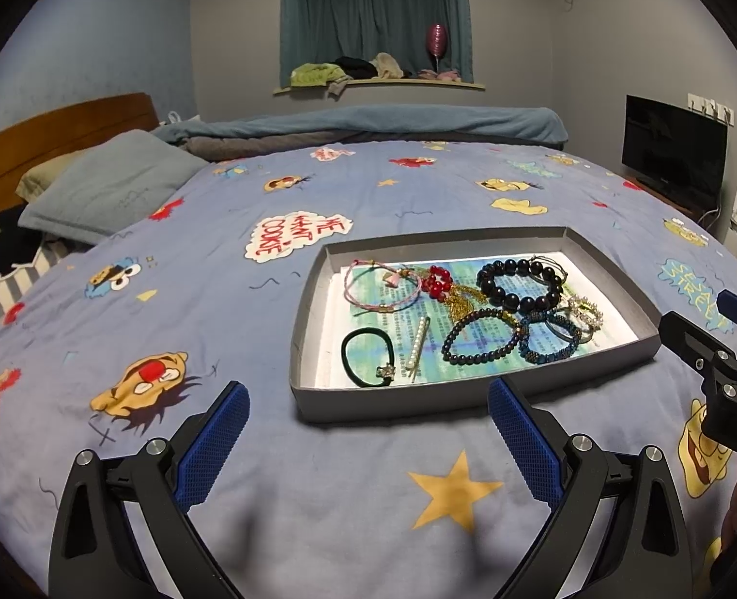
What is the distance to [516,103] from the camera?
72.42 inches

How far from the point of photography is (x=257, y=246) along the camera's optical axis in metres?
0.39

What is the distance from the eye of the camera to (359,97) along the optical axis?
6.112 feet

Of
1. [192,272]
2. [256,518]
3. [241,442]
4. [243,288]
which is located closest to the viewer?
[256,518]

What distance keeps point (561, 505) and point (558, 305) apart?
24.4 centimetres

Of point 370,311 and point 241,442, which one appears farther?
point 370,311

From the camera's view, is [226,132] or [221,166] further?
[226,132]

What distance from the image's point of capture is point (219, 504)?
126 millimetres

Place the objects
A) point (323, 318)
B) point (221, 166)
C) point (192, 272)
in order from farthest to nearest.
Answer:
point (221, 166) > point (192, 272) > point (323, 318)

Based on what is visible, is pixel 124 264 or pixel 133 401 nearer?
pixel 133 401

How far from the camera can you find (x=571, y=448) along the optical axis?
61mm

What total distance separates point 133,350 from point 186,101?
7.412ft

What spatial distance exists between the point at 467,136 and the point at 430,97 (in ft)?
4.05

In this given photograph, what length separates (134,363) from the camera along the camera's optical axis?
0.22 m

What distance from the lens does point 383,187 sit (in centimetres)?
55.4

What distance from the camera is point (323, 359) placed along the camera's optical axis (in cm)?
22.2

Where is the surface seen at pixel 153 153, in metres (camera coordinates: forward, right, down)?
(0.777, -0.783, -0.530)

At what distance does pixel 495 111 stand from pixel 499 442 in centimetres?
132.4

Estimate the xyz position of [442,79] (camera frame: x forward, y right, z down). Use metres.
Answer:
(1.873, 0.597, -1.775)

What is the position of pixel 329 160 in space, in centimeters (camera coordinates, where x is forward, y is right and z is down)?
(79.6, -11.5, -40.4)

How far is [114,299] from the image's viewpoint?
30.4 centimetres

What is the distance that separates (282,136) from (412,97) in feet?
4.67

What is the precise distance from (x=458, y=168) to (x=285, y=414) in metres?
0.69
